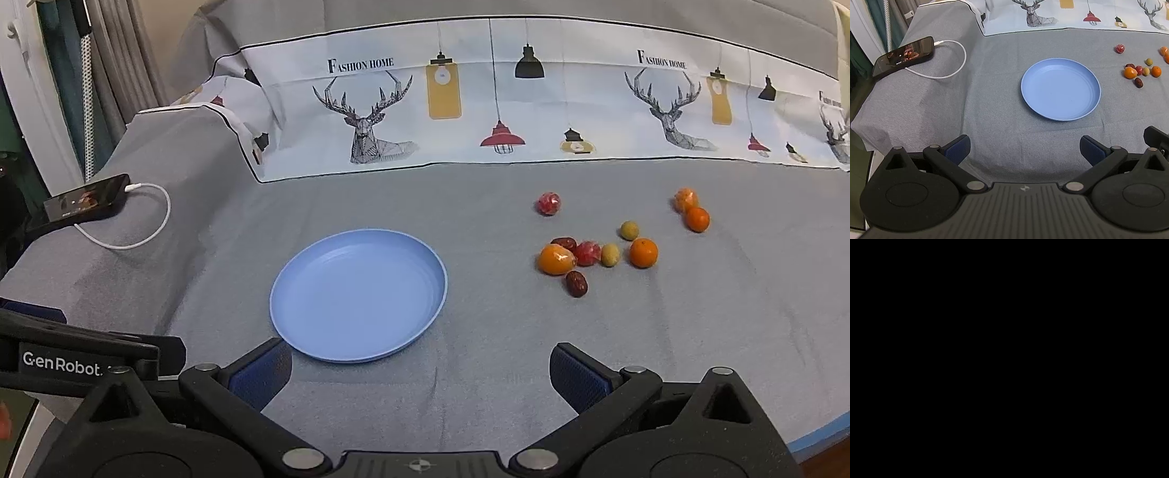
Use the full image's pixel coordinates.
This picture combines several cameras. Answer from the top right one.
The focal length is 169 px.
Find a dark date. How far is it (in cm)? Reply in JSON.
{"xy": [1138, 82], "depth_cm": 41.4}
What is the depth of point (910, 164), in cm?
6.5
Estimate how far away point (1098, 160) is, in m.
0.10
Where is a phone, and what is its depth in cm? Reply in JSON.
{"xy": [903, 56], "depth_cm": 28.7}
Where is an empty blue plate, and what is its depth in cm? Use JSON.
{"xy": [1061, 89], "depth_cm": 42.4}
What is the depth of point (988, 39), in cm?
58.3
